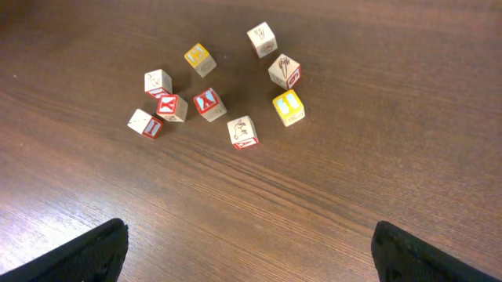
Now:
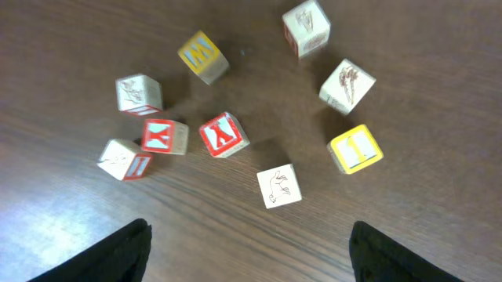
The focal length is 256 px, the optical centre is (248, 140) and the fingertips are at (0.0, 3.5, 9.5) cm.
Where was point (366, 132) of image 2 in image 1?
[294, 94]
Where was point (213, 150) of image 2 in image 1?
[201, 110]
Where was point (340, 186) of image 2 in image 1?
[284, 136]
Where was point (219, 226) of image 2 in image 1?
[203, 167]
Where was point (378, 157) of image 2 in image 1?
[301, 108]
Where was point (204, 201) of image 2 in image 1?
[195, 151]
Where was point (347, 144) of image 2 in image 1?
[282, 101]
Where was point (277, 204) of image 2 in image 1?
[238, 140]
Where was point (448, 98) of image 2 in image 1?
[351, 77]
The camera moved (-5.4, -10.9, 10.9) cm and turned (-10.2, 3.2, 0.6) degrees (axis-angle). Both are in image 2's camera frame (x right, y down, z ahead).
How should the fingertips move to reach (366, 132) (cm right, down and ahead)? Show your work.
Match in image 1: (294, 94)
Lens distortion: small
Without the rotation = (294, 94) rotated by (10.2, -3.2, -0.6) degrees = (281, 45)
Disparity in y = 45 − 132 = -87 px
Pixels from centre = 45 − 140 = -95 px
Depth = (focal length × move down − pixels from centre × move ahead) ÷ disparity = (256 × (-10.9) − (-95) × 10.9) ÷ (-87) = (-2790.4 − (-1035.5)) ÷ (-87) = -1754.9 ÷ (-87) = 20.2 cm
Right of the camera = (x − centre x) × depth ÷ focal length = (366 − 248) × 20.2 ÷ 256 = 9.3 cm
Down from the camera = (y − centre y) × depth ÷ focal length = (132 − 140) × 20.2 ÷ 256 = -0.6 cm
From the fingertips = (right, down, depth) − fingertips = (9.3, -0.6, 20.2) − (0.0, 3.5, 9.5) = (9.3, -4.1, 10.7) cm
Between the fingers? no
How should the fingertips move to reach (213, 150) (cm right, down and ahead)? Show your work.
Match in image 1: (201, 110)
Lens distortion: small
Without the rotation = (201, 110) rotated by (10.2, -3.2, -0.6) degrees = (183, 62)
Disparity in y = 62 − 150 = -88 px
Pixels from centre = 62 − 140 = -78 px
Depth = (focal length × move down − pixels from centre × move ahead) ÷ disparity = (256 × (-10.9) − (-78) × 10.9) ÷ (-88) = (-2790.4 − (-850.2)) ÷ (-88) = -1940.2 ÷ (-88) = 22.0 cm
Right of the camera = (x − centre x) × depth ÷ focal length = (213 − 248) × 22.0 ÷ 256 = -3.0 cm
Down from the camera = (y − centre y) × depth ÷ focal length = (150 − 140) × 22.0 ÷ 256 = 0.9 cm
From the fingertips = (right, down, depth) − fingertips = (-3.0, 0.9, 22.0) − (0.0, 3.5, 9.5) = (-3.0, -2.6, 12.5) cm
Between the fingers? no
